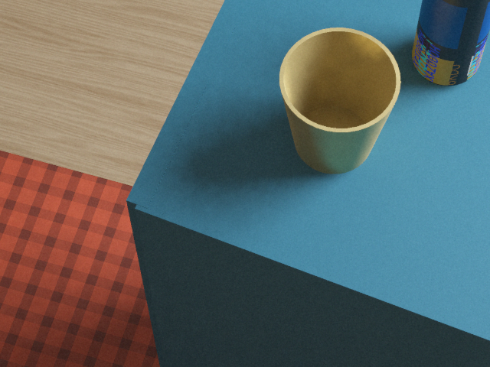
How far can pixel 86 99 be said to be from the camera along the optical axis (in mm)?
2992

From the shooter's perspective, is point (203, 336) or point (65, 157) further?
point (65, 157)

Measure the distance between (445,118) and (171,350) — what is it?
392mm

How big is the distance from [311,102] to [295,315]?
6.71 inches

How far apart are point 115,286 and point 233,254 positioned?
839mm

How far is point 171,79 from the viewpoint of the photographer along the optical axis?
9.884 ft

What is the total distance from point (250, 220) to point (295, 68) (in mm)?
117

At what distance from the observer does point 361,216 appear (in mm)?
999

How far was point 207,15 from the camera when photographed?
3.086 m

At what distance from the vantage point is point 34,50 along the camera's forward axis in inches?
120.05

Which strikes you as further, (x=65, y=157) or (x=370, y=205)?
(x=65, y=157)

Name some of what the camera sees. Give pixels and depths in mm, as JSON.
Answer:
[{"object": "cup", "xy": [338, 96], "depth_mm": 1025}]

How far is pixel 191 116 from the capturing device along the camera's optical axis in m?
1.036

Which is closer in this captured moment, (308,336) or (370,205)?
(370,205)

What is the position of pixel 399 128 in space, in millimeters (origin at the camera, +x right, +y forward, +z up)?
(117, 1031, 42)

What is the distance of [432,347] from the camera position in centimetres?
101.1

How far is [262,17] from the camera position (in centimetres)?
107.5

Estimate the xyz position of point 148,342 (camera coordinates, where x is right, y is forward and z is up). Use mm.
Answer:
(-127, 1789, -210)
